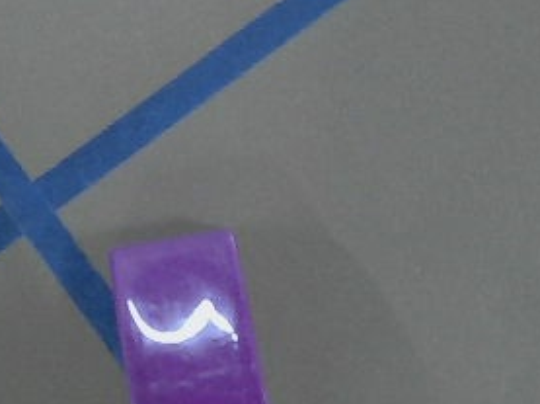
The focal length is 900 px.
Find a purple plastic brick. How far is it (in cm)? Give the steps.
Position in the image: (182, 299)
Endpoints: (123, 358), (255, 333)
Size in pixels = sqrt((255 - 123)**2 + (358 - 333)**2) = 134 px
Real size ~ 3.2 cm
Depth = focal length * real size / size in pixels = 900 * 3.2 / 134 = 21.5 cm
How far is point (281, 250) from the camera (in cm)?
23.8
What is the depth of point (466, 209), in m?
0.238
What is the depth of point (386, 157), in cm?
23.8
